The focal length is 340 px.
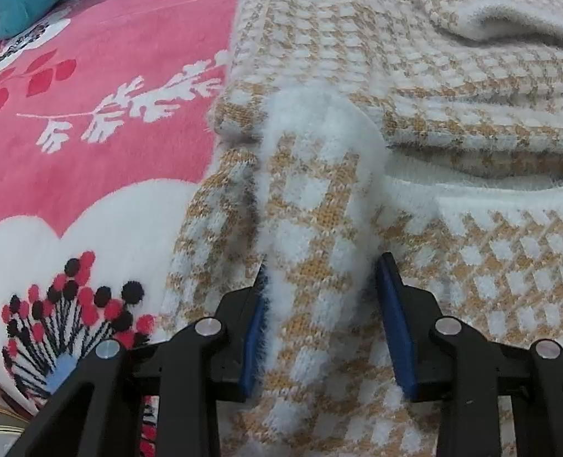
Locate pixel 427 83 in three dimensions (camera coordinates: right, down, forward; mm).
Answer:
(67, -67, 138)

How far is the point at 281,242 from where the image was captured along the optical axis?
0.092m

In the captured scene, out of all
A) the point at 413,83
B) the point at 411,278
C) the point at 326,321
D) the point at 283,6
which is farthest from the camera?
the point at 283,6

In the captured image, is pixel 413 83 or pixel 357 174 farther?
pixel 413 83

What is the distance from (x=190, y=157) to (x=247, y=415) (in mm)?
129

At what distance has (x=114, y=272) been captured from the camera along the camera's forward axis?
14.2 cm

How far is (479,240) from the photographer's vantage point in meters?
0.106

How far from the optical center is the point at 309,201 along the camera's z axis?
92 mm

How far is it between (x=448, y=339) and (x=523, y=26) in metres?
0.185

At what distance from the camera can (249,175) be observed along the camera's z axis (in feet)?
0.358

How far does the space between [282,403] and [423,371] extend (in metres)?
0.038

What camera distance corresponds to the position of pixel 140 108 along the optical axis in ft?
0.664

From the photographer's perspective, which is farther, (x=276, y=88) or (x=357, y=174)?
(x=276, y=88)

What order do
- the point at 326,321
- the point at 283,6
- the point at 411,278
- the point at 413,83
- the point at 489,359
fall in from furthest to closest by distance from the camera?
the point at 283,6 > the point at 413,83 > the point at 411,278 > the point at 326,321 > the point at 489,359

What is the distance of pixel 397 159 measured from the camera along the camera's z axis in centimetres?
12.1

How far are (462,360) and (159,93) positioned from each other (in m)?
0.225

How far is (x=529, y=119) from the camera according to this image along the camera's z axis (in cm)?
10.7

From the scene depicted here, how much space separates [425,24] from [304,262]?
0.184 m

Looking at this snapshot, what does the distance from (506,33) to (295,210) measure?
0.557 ft

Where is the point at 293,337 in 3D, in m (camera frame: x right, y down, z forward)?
(0.002, 0.028, 0.086)

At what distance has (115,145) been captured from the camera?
0.187 meters

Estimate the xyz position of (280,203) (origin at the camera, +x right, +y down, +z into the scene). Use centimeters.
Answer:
(0.0, -0.7, 9.4)

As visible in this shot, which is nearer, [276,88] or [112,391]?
[112,391]
